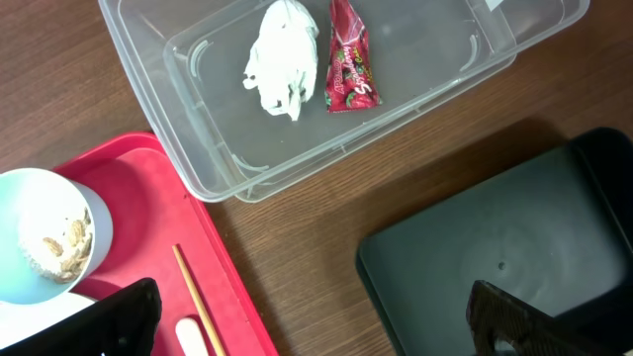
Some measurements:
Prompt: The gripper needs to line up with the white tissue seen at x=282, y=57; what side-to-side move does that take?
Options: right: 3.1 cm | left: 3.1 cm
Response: left: 3.1 cm

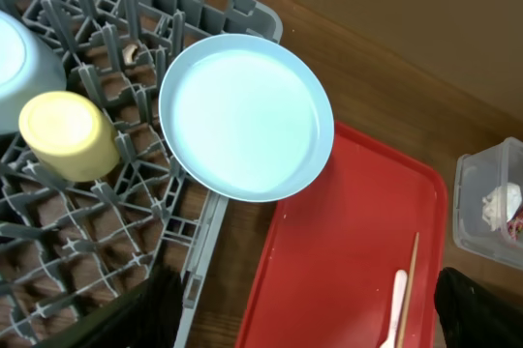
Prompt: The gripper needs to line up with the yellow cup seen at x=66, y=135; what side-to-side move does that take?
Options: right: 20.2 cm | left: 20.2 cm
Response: left: 20.2 cm

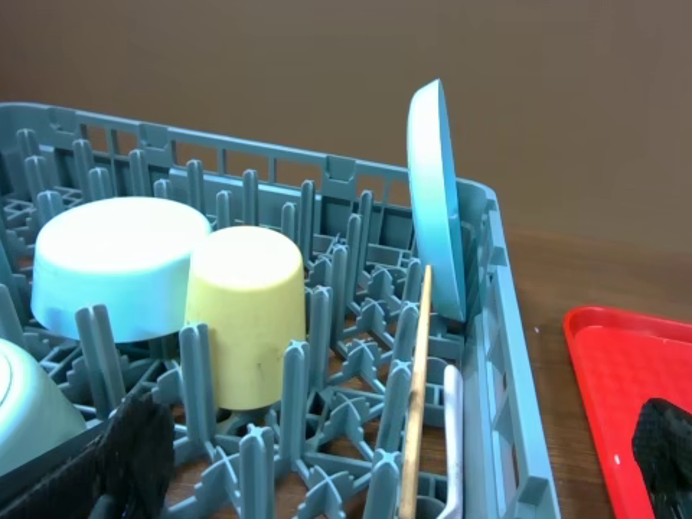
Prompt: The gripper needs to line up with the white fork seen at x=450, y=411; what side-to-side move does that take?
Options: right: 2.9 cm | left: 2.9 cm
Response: right: 2.9 cm

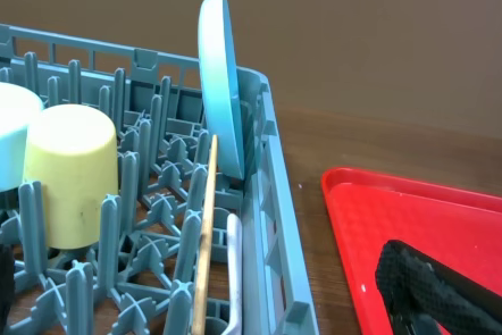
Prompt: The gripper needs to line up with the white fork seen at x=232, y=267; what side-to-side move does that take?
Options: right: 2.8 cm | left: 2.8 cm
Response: right: 2.8 cm

